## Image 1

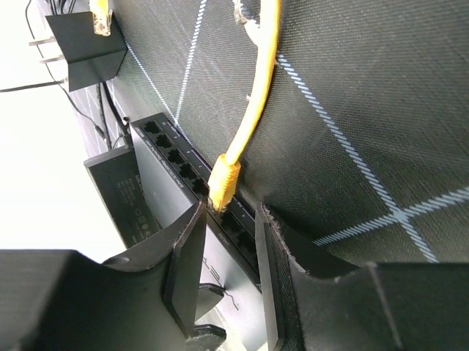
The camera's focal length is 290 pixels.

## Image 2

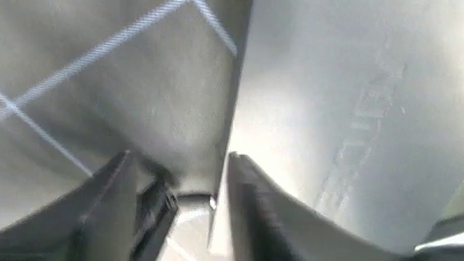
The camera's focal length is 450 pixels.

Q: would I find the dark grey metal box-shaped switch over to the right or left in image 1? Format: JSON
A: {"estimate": "left"}
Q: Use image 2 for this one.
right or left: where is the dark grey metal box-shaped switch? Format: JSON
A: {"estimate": "right"}
